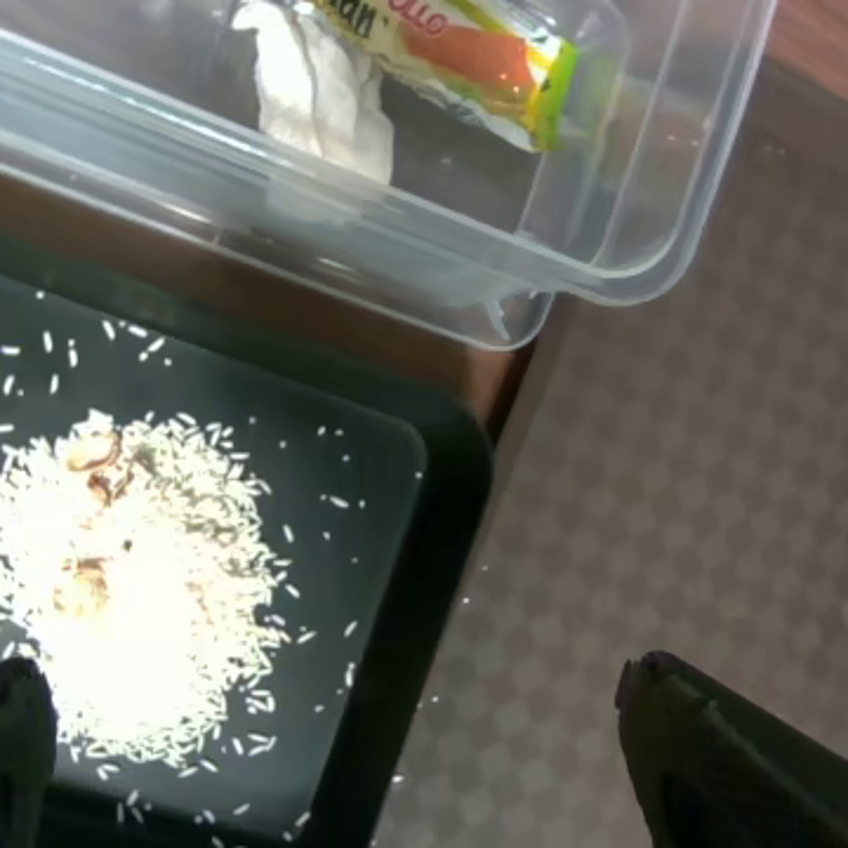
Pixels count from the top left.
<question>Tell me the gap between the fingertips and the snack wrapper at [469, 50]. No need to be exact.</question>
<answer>23 centimetres.</answer>
